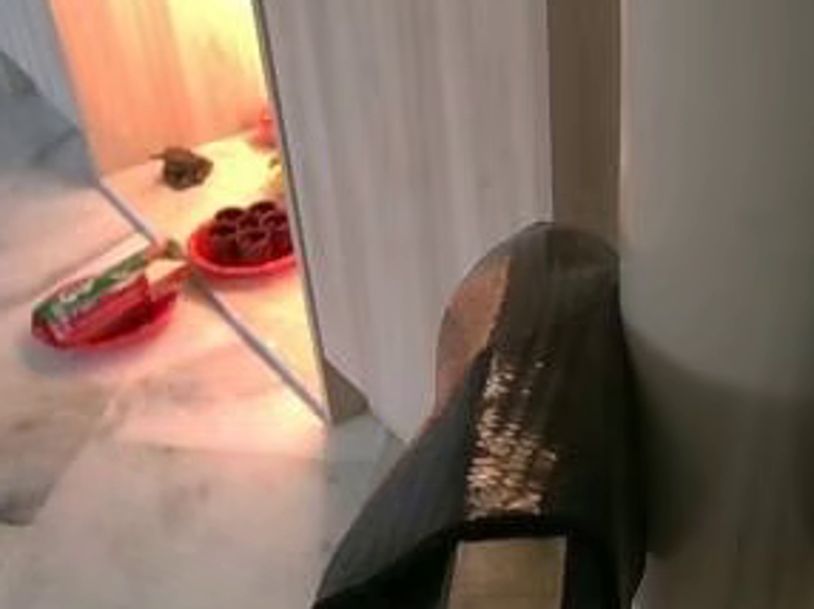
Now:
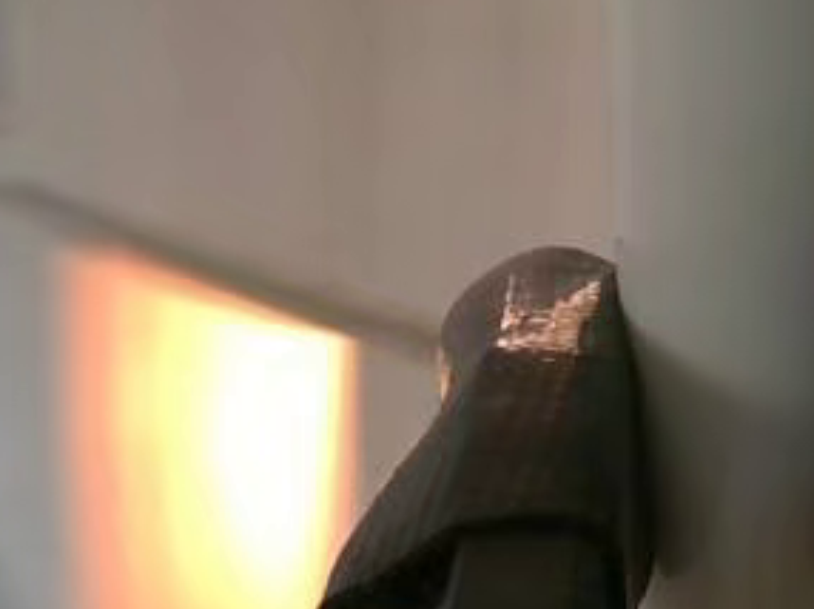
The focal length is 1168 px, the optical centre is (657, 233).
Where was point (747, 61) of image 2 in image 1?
moved
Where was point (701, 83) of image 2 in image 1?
moved
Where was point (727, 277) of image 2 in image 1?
moved
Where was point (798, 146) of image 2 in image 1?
moved
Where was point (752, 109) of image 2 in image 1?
moved
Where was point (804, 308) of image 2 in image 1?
moved
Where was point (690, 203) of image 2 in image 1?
moved
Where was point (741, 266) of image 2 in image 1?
moved
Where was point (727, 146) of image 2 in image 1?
moved
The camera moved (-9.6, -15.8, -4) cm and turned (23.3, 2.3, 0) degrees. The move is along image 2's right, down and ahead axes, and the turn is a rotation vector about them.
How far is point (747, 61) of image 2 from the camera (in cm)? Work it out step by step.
Same point in image 1: it moved, so can't triangulate
Depth ~ 6.8 cm
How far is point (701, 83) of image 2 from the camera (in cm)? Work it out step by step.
Same point in image 1: it moved, so can't triangulate
Depth ~ 6.9 cm
